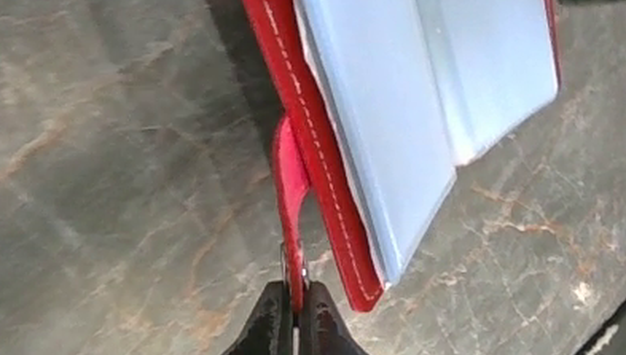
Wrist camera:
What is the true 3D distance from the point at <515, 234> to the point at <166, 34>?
Around 6.9 inches.
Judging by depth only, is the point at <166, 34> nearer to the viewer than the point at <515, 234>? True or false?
True.
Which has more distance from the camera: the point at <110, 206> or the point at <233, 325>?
The point at <233, 325>.
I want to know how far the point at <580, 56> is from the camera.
Around 11.9 inches.
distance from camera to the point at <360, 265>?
Around 7.6 inches.
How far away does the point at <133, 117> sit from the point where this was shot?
Around 6.8 inches.
